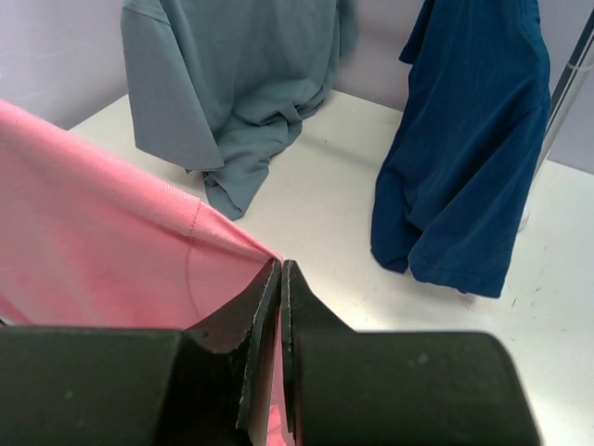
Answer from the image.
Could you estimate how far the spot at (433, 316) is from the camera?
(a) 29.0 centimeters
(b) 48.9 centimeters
b
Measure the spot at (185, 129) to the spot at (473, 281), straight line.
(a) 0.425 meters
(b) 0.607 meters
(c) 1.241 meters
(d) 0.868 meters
a
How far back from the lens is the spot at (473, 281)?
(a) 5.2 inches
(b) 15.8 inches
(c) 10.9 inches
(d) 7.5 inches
b
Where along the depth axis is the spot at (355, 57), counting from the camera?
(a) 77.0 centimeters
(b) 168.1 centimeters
a
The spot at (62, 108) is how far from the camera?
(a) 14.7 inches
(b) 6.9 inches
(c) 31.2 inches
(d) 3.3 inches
c
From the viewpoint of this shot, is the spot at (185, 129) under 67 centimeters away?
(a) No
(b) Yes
b
